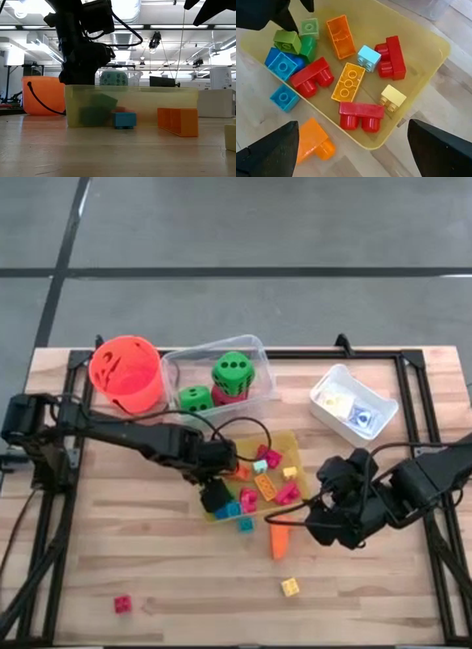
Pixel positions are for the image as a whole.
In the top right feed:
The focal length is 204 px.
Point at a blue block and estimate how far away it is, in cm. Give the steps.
Position in the image: (284, 98)
Edge pixels: (277, 90), (294, 106)
Apparent size = sqrt((294 - 277)^2 + (106 - 90)^2) = 23 px
True size ≈ 3.8 cm
Depth = focal length * true size / apparent size = 204 * 3.8 / 23 = 33.7 cm
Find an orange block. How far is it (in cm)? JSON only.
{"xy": [314, 141], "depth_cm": 28.0}
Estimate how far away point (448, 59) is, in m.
0.336
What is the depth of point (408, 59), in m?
0.342
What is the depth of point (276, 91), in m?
0.319
